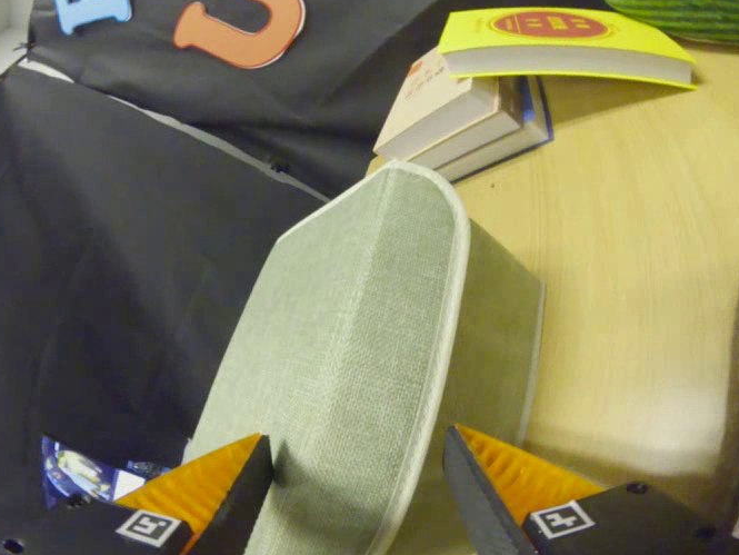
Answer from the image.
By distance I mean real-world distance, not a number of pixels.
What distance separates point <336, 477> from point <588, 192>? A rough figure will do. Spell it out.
Thirty-two centimetres.
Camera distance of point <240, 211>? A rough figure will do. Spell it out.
Ninety-five centimetres.
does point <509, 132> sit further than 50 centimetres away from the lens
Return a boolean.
False
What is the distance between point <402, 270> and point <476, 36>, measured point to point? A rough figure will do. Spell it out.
Thirty-three centimetres.
